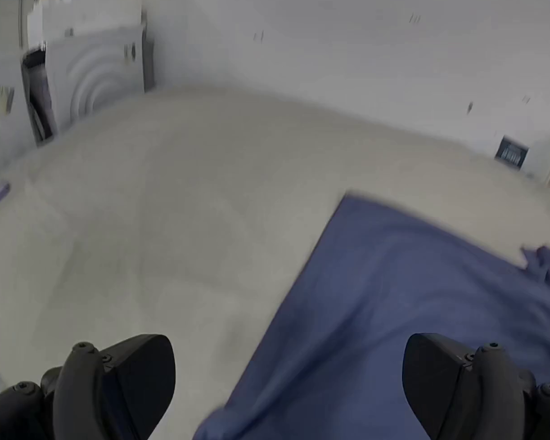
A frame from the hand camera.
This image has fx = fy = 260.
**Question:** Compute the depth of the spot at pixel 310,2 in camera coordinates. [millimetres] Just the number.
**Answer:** 798

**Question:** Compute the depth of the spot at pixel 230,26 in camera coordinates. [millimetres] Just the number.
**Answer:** 955

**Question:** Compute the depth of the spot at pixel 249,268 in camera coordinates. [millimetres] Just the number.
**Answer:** 333

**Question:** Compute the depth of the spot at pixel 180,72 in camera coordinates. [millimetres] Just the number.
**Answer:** 1162

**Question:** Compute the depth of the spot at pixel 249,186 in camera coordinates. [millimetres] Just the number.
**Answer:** 471

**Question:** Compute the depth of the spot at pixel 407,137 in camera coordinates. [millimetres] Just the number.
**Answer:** 836

